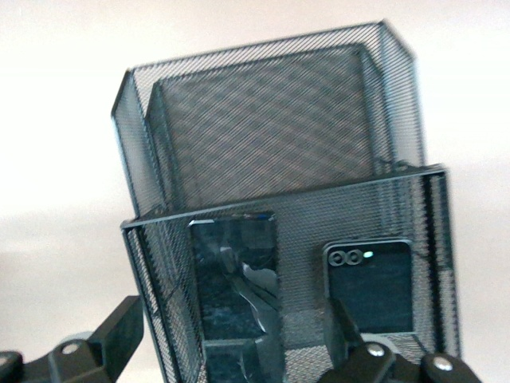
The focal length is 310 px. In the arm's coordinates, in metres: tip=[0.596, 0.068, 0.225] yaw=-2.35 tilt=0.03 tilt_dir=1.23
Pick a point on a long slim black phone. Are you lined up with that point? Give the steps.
Long slim black phone: at (236, 272)
Going straight down, the gripper lands at: (246, 248)
Error right in the picture ≈ -0.009 m
Error up in the picture ≈ -0.022 m
Picture right, in the arm's axes = (cos(yaw), sin(yaw)) = (cos(-2.35), sin(-2.35)) = (-0.703, -0.711)
Picture up, in the arm's axes = (-sin(yaw), cos(yaw)) = (0.711, -0.703)
Move = error right · picture right + error up · picture up = -0.009 · (-0.703, -0.711) + (-0.022) · (0.711, -0.703) = (-0.009, 0.022) m
Target = tip + move = (0.596, 0.068) + (-0.009, 0.022) = (0.587, 0.090) m
Distance to move = √((-0.009)² + 0.022²) = 0.024 m
Lined up (within 0.02 m)? 0.024 ≥ 0.02, so no
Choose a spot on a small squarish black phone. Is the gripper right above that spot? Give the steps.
Small squarish black phone: at (368, 282)
Going straight down, the gripper lands at: (246, 248)
Error right in the picture ≈ 0.100 m
Error up in the picture ≈ -0.025 m
Picture right, in the arm's axes = (cos(yaw), sin(yaw)) = (cos(-2.35), sin(-2.35)) = (-0.703, -0.711)
Picture up, in the arm's axes = (-sin(yaw), cos(yaw)) = (0.711, -0.703)
Move = error right · picture right + error up · picture up = 0.100 · (-0.703, -0.711) + (-0.025) · (0.711, -0.703) = (-0.088, -0.054) m
Target = tip + move = (0.596, 0.068) + (-0.088, -0.054) = (0.508, 0.014) m
Distance to move = √((-0.088)² + (-0.054)²) = 0.103 m
Lined up (within 0.02 m)? 0.103 ≥ 0.02, so no
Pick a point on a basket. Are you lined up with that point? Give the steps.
Basket: at (278, 200)
Going straight down, the gripper lands at: (246, 248)
Error right in the picture ≈ 0.026 m
Error up in the picture ≈ 0.044 m
Picture right, in the arm's axes = (cos(yaw), sin(yaw)) = (cos(-2.35), sin(-2.35)) = (-0.703, -0.711)
Picture up, in the arm's axes = (-sin(yaw), cos(yaw)) = (0.711, -0.703)
Move = error right · picture right + error up · picture up = 0.026 · (-0.703, -0.711) + 0.044 · (0.711, -0.703) = (0.013, -0.049) m
Target = tip + move = (0.596, 0.068) + (0.013, -0.049) = (0.609, 0.019) m
Distance to move = √(0.013² + (-0.049)²) = 0.051 m
Lined up (within 0.02 m)? 0.051 ≥ 0.02, so no
